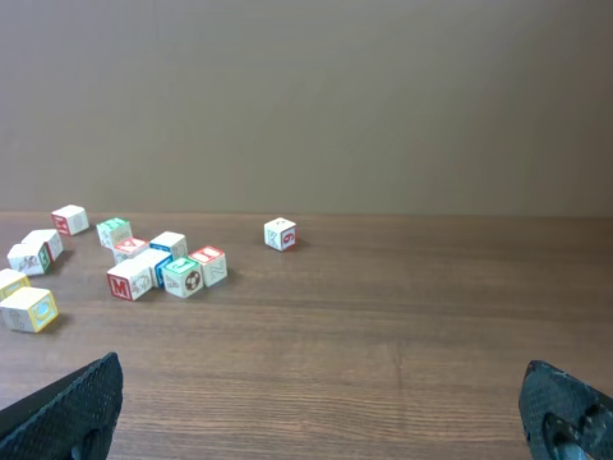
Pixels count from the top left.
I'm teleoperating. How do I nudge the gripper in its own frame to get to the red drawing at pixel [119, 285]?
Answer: 212mm to the left / 160mm down / 291mm forward
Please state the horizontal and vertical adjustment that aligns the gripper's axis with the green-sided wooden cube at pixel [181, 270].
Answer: 147mm to the left / 146mm down
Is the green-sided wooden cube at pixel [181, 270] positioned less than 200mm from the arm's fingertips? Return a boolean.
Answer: False
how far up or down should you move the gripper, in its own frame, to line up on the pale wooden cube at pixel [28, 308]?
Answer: 151mm down
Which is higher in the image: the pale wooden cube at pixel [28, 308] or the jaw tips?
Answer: The pale wooden cube at pixel [28, 308]
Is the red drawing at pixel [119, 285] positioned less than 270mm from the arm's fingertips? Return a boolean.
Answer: False
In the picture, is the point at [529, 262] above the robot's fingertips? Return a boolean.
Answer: True
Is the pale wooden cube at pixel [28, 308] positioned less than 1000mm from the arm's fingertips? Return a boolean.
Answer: True
